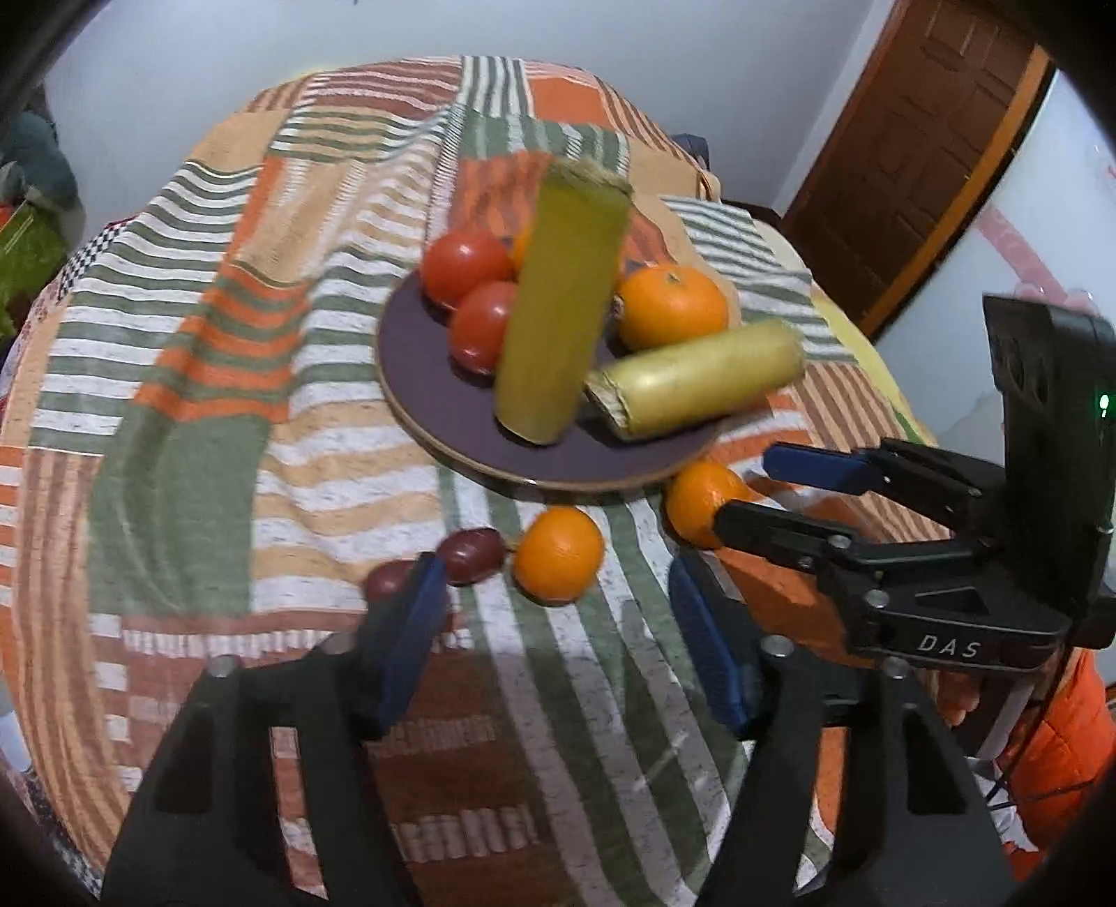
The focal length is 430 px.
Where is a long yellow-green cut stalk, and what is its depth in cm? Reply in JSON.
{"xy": [567, 278], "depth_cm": 14.0}
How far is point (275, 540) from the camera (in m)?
0.131
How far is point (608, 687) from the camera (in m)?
0.130
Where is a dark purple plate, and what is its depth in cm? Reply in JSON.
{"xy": [443, 407], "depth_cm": 17.9}
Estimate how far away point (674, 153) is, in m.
0.463
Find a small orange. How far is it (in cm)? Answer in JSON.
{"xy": [559, 555], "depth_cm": 13.7}
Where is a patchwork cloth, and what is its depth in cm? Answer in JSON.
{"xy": [210, 467], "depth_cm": 14.1}
